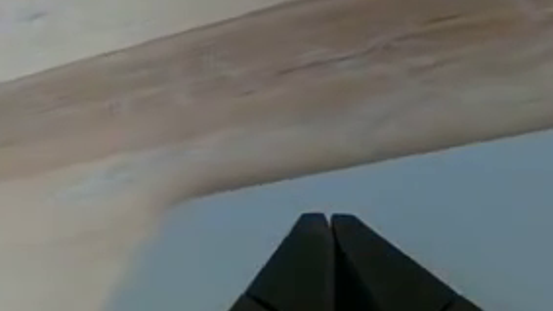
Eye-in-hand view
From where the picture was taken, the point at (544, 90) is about 13.7 centimetres away.
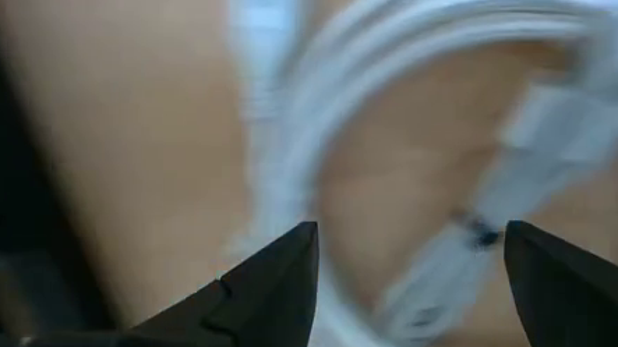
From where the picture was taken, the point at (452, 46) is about 12.6 centimetres away.
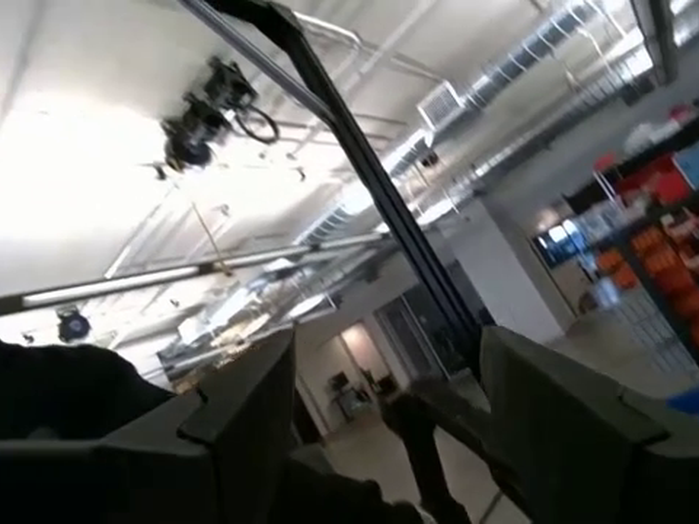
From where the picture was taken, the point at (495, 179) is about 516.2 centimetres away.
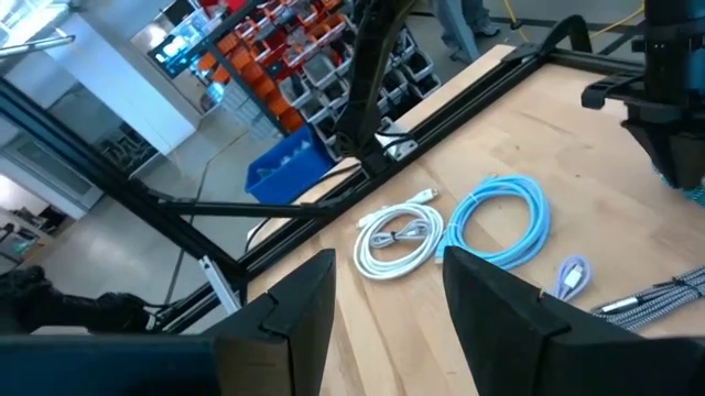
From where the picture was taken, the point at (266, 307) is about 6.7 centimetres away.
